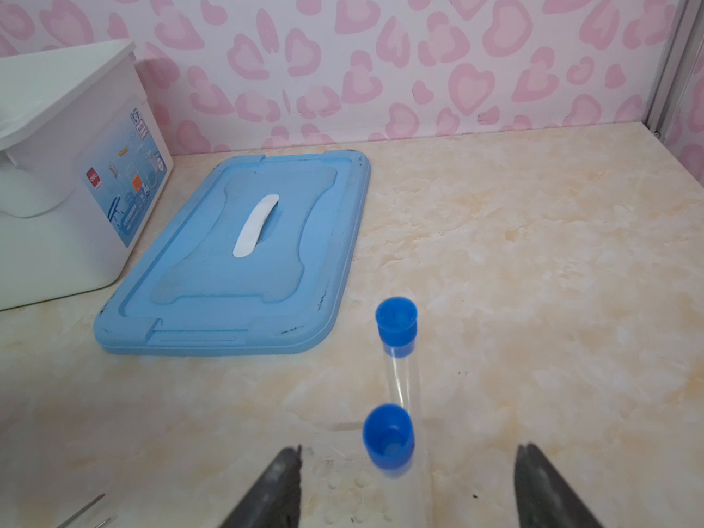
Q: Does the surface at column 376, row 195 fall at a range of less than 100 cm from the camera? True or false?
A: true
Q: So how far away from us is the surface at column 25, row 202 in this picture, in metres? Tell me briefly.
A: The z-distance from the camera to the surface at column 25, row 202 is 0.371 m.
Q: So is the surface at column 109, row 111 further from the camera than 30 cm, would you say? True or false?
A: true
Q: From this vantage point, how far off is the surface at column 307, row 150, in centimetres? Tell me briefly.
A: In this image, the depth of the surface at column 307, row 150 is roughly 61.3 cm.
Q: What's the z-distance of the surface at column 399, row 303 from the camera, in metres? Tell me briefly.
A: The distance from the camera to the surface at column 399, row 303 is 0.137 m.
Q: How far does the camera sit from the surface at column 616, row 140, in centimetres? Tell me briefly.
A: The surface at column 616, row 140 has a depth from the camera of 48.2 cm.
